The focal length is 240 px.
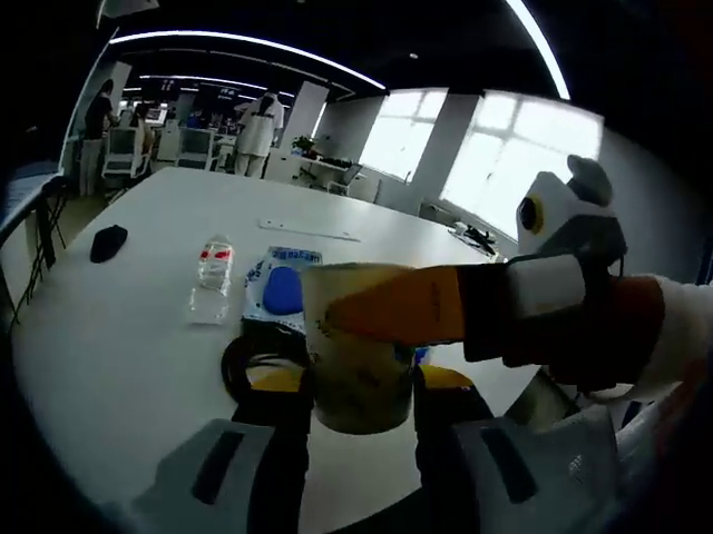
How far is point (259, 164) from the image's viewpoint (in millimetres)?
2478

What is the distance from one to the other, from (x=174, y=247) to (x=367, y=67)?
4.870 metres

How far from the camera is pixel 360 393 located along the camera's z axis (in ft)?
0.285

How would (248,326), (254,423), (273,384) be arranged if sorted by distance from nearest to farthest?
(254,423) < (273,384) < (248,326)

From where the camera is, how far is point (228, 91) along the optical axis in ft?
6.909

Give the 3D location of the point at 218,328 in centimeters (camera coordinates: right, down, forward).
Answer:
(-17.2, 7.6, 23.4)

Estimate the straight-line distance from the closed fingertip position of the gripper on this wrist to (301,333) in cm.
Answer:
15.2

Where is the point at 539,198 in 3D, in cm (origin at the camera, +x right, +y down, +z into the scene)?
(11.5, -4.3, 11.6)

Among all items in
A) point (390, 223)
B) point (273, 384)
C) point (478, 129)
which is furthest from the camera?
point (478, 129)

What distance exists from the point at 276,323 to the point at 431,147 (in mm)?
3524

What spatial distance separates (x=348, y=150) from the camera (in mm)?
4996

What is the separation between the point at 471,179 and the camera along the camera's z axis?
2582mm

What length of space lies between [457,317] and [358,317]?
31 mm

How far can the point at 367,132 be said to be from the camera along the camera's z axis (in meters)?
4.466

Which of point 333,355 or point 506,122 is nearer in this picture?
point 333,355

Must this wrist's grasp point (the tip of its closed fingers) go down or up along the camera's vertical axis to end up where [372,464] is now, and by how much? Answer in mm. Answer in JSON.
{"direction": "down", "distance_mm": 135}

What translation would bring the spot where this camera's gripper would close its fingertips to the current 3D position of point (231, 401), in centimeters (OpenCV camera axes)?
(-12.1, 7.7, 4.2)

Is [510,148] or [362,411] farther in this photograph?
[510,148]

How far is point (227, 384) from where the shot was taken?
176mm

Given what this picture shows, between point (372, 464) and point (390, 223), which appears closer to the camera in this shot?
point (372, 464)

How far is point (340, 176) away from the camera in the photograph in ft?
11.510

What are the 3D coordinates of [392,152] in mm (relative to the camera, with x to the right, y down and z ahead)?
(530, -2005, 3827)

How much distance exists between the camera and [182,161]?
72.48 inches

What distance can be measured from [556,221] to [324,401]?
6.12 inches

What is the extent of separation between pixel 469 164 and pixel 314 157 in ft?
7.709

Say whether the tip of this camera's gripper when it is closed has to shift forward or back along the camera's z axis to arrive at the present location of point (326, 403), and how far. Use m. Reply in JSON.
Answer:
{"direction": "back", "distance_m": 0.033}

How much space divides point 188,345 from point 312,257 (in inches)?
10.62
